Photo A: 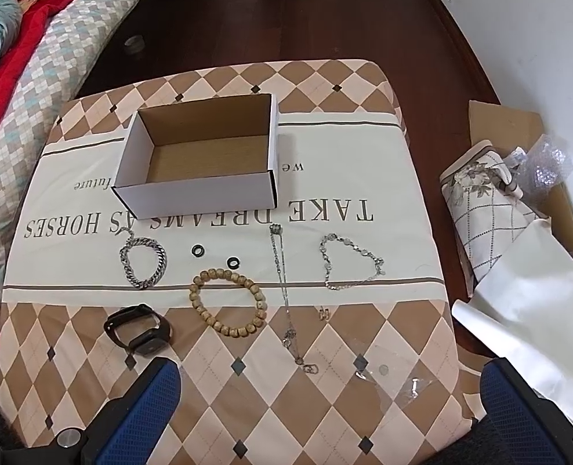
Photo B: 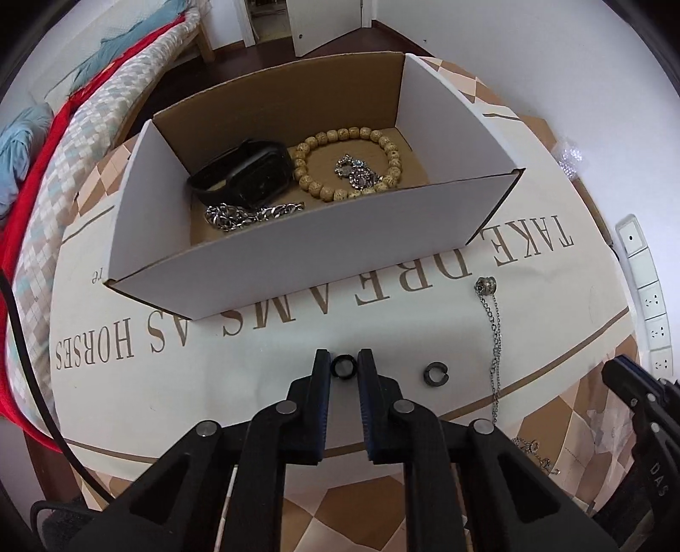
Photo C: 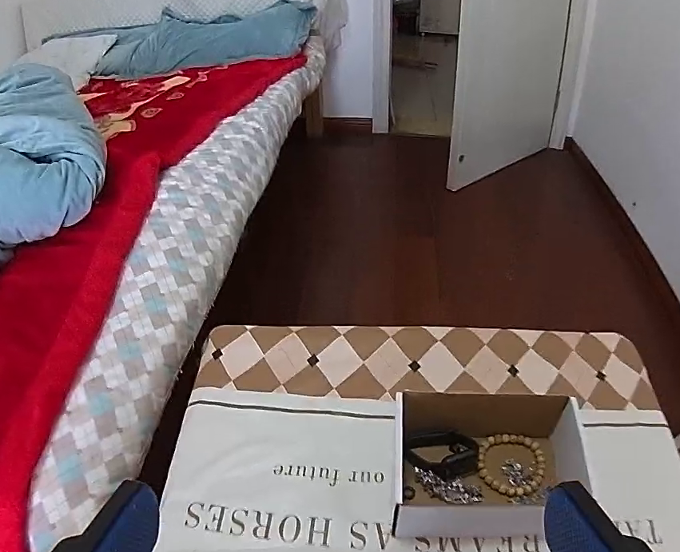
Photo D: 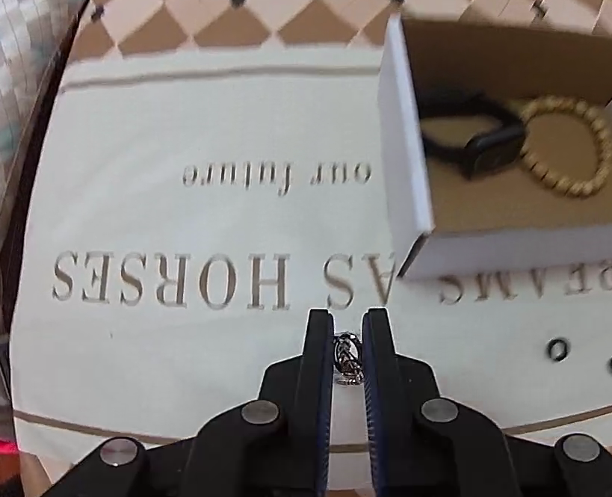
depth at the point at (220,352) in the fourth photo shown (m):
0.233
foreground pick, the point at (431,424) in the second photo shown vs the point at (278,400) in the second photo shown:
point at (431,424) in the second photo shown
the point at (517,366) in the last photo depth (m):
0.224
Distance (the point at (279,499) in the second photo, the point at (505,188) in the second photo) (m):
0.133
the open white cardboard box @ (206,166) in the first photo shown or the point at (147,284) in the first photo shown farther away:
open white cardboard box @ (206,166) in the first photo shown
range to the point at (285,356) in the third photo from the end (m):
0.133
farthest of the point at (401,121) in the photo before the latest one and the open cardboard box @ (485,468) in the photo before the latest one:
point at (401,121) in the photo before the latest one
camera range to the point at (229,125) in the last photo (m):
0.274
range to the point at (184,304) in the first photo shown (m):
0.367
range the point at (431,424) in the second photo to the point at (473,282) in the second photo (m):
0.100
